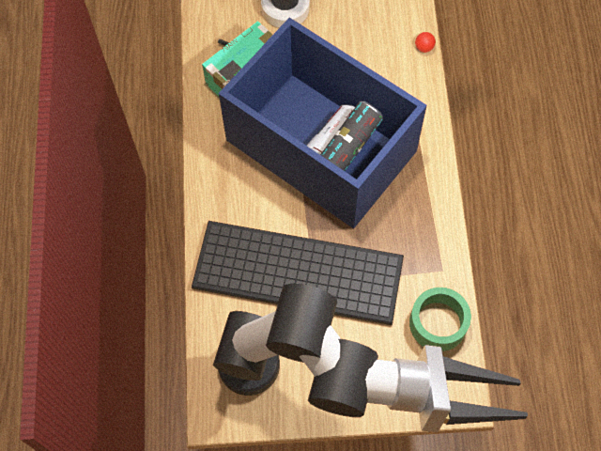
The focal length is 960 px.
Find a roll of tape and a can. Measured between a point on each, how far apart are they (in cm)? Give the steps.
Roll of tape: at (445, 299), depth ≈ 165.9 cm
Can: at (352, 135), depth ≈ 167.4 cm
Offset in the image plane ≈ 32.6 cm
Depth offset = 167.4 - 165.9 = 1.5 cm
Distance = √(offset in the image plane² + depth offset²) = √(32.6² + 1.5²) = 32.6 cm
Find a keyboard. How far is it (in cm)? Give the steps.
Location: (298, 260)
Opposite edges: (200, 254), (398, 290)
Size in pixels = √((398 - 200)² + (290 - 254)²) = 201 px
Physical size ≈ 35.5 cm
Depth = focal length × physical size / size in pixels = 960 × 35.5 / 201 = 169.6 cm
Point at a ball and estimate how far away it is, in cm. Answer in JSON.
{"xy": [424, 41], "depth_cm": 185.6}
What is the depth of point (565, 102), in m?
2.827
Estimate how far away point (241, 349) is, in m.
1.469
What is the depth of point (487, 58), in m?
2.890
